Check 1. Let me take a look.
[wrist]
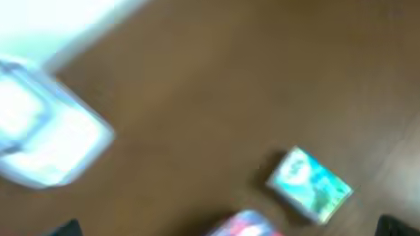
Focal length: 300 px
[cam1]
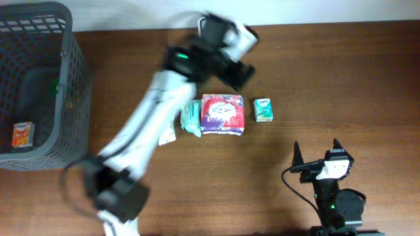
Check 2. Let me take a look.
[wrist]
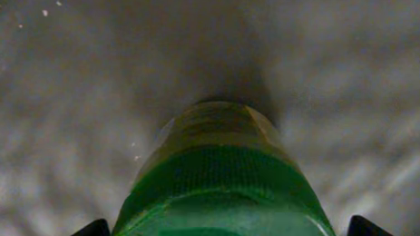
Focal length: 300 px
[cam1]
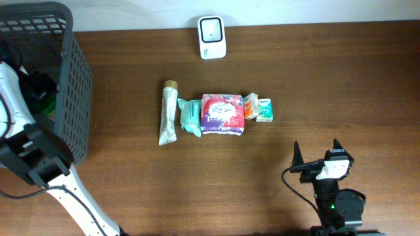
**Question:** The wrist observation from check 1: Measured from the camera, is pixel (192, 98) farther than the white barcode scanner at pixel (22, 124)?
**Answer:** yes

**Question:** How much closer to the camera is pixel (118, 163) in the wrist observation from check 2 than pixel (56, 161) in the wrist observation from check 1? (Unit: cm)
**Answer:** 17.9 cm

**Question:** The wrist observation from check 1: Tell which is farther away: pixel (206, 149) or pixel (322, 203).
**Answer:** pixel (206, 149)

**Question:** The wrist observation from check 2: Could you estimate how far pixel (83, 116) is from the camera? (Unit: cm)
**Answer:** ~14.8 cm

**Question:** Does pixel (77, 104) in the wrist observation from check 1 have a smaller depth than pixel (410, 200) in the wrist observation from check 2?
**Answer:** no

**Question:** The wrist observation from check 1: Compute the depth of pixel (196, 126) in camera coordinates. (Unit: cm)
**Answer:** ~35.4 cm

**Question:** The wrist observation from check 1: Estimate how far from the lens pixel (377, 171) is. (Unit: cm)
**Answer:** ~32.5 cm

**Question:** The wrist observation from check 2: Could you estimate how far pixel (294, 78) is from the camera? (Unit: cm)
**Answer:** ~13.9 cm

